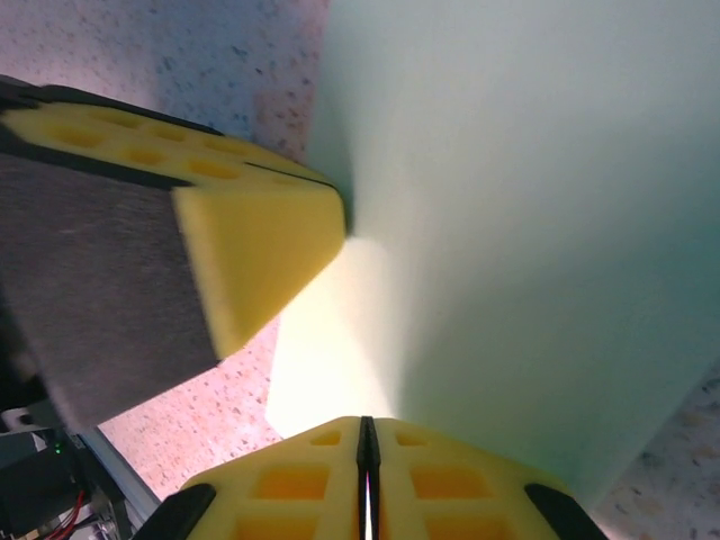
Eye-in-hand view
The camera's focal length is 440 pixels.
nearer of the surface at (x=235, y=386) and the surface at (x=524, y=387)	The surface at (x=524, y=387).
the surface at (x=295, y=353) distance to camera	13 centimeters.
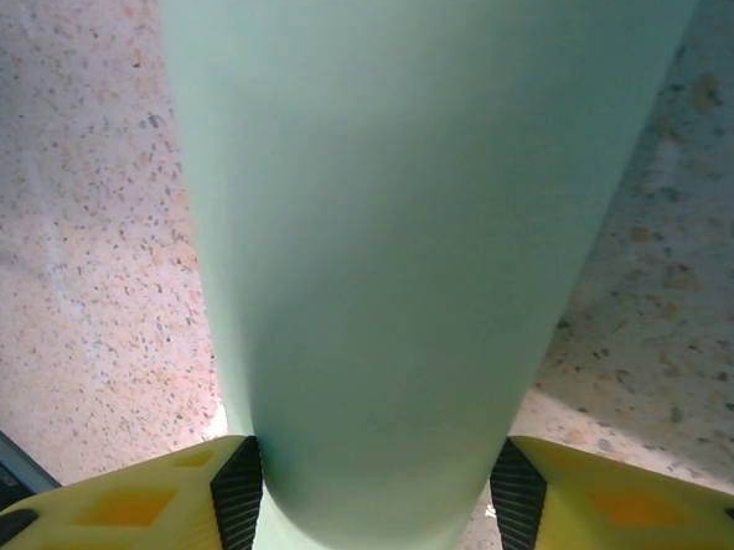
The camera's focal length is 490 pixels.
nearer of the surface at (x=13, y=239) and the surface at (x=711, y=314)	The surface at (x=711, y=314).
the surface at (x=56, y=374) distance to camera	27 centimeters.
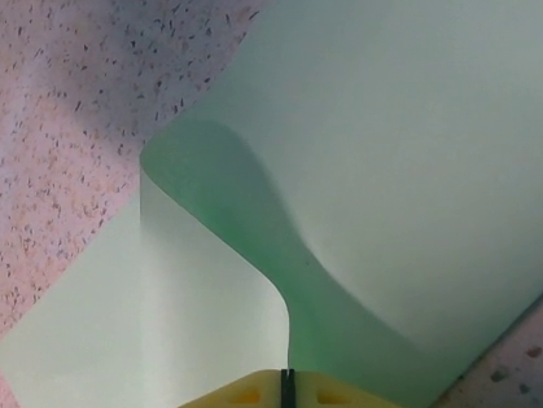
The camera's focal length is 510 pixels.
nearer of the surface at (x=267, y=196) and the surface at (x=439, y=268)	The surface at (x=439, y=268).
the surface at (x=145, y=69) distance to camera	16 centimeters.
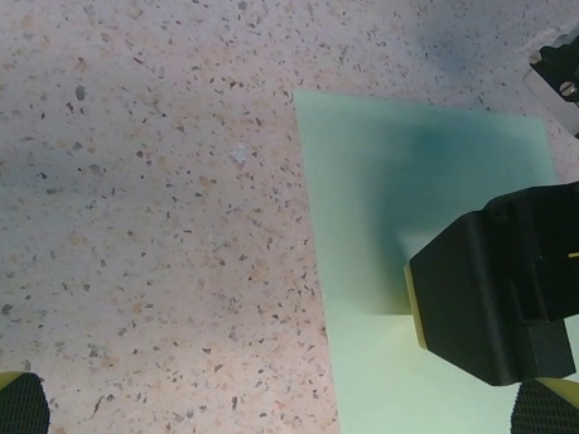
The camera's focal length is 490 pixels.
the surface at (x=313, y=186) distance to camera	22 centimeters.
